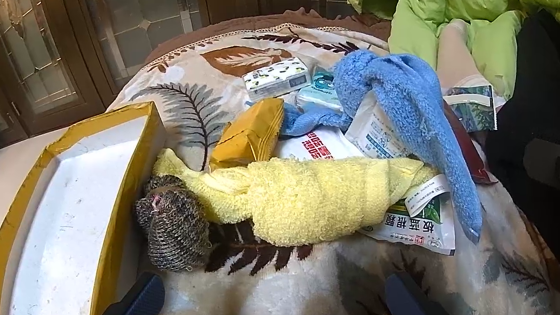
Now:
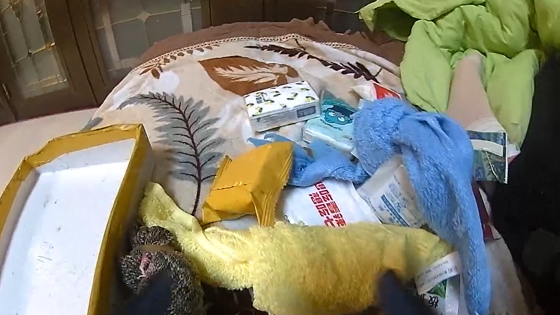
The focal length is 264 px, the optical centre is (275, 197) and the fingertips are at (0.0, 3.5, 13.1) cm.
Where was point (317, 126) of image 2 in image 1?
[308, 92]
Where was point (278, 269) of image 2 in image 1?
[271, 190]
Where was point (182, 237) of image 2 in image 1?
[190, 182]
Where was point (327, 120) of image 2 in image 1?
[317, 86]
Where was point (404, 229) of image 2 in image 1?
[389, 159]
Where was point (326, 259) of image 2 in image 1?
[313, 179]
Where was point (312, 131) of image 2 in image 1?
[305, 97]
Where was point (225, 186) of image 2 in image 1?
[227, 138]
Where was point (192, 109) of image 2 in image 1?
[197, 92]
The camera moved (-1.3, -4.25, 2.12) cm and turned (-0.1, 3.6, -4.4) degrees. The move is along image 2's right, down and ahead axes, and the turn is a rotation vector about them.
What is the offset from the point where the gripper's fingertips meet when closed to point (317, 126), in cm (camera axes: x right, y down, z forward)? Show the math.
Match in image 1: (308, 92)
Lens distortion: too large to triangulate
Depth by eye ≈ 24.8 cm
Right of the camera ≈ 4.1 cm
Down from the camera ≈ -6.9 cm
Offset = (right, down, depth) - fingertips = (4.1, -6.9, 24.8) - (0.0, 3.5, 13.1) = (4.1, -10.4, 11.7) cm
Between the fingers? no
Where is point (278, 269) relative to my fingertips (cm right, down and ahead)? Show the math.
Match in image 1: (271, 190)
Lens distortion: small
With the camera's turn undone = (271, 190) rotated by (0.1, -3.6, 4.4) degrees = (255, 189)
Disparity in y = 189 - 269 = -80 px
Pixels from centre = 189 - 197 = -8 px
Depth = (focal length · move down - pixels from centre · move ahead) / disparity = (264 · (-4.25) - (-8) · 2.12) / (-80) = (-1122 - (-16.96)) / (-80) = -1105.04 / (-80) = 13.8 cm
Right of the camera = (x - centre x) · depth / focal length = (278 - 275) · 13.8 / 264 = 0.2 cm
Down from the camera = (y - centre y) · depth / focal length = (269 - 197) · 13.8 / 264 = 3.8 cm
Offset = (right, down, depth) - fingertips = (0.2, 3.8, 13.8) - (0.0, 3.5, 13.1) = (0.2, 0.3, 0.7) cm
Between the fingers? maybe
